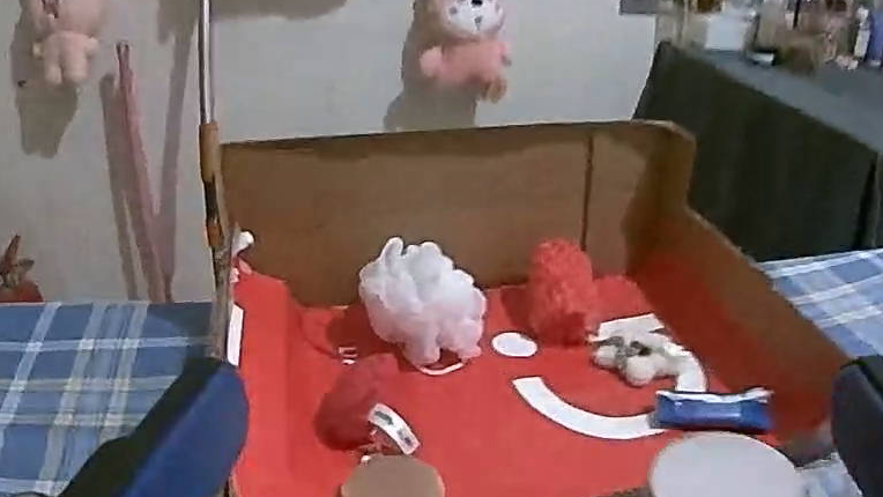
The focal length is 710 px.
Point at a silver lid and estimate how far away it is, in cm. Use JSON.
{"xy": [726, 489], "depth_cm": 22.5}
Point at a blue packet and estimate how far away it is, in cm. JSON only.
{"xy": [706, 408], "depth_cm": 42.7}
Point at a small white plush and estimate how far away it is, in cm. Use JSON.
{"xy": [639, 358], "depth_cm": 47.7}
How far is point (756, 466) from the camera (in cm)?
23.6
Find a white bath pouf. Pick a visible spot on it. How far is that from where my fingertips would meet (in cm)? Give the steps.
Where the fingertips would meet: at (535, 344), depth ≈ 13.1 cm
White bath pouf: at (422, 295), depth ≈ 45.5 cm
Forward = object depth - fingertip depth = 45.5 - 13.1 = 32.4 cm
Right of the fingertips ≈ -7.5 cm
Down from the fingertips ≈ 5.4 cm
Distance = sqrt(forward^2 + right^2 + down^2) = sqrt(32.4^2 + (-7.5)^2 + 5.4^2) = 33.7 cm
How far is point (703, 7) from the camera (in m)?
1.443
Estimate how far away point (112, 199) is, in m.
1.258
